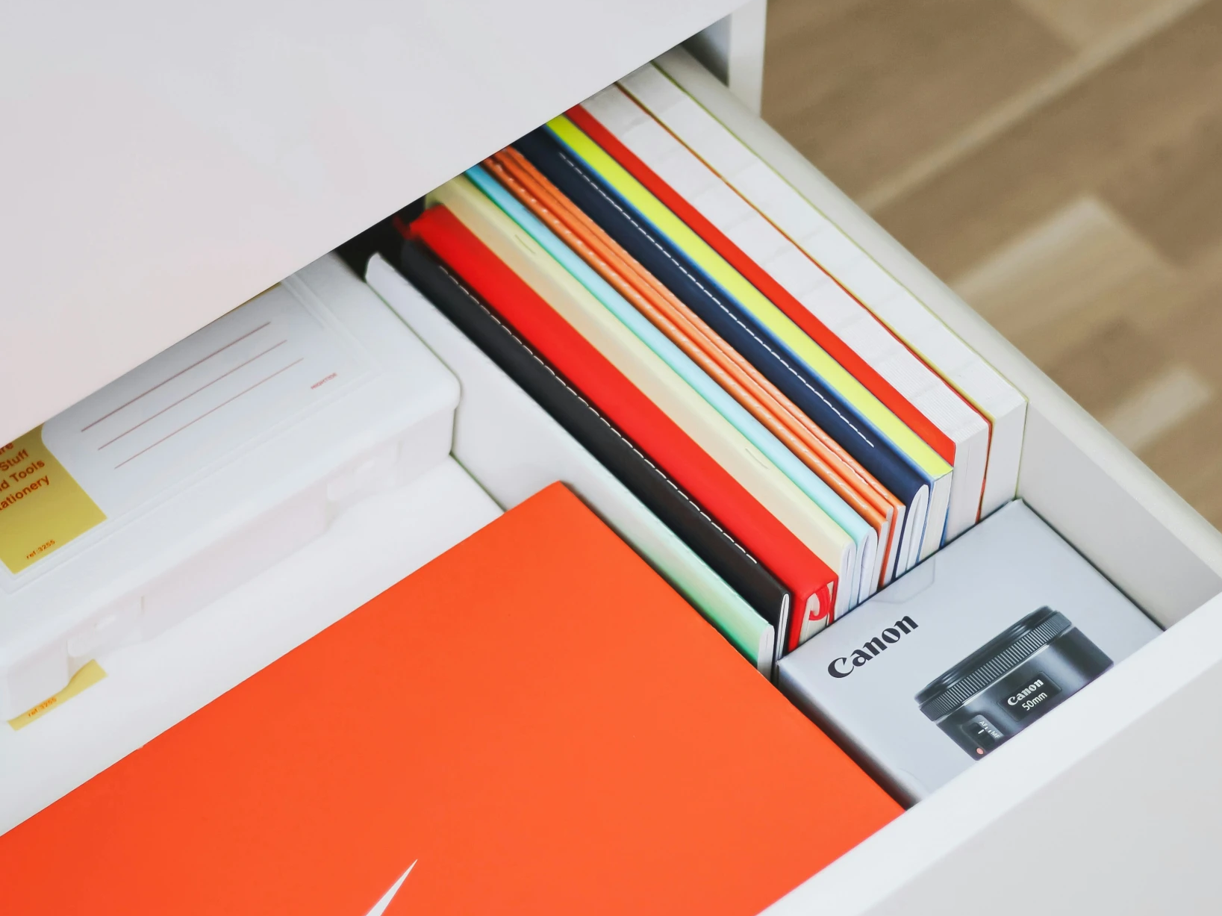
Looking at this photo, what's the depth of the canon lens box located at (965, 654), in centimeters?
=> approximately 95.9 centimeters
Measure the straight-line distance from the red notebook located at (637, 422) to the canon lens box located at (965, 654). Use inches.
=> approximately 4.7 inches
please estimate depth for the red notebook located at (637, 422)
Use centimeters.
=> approximately 96.6 centimeters
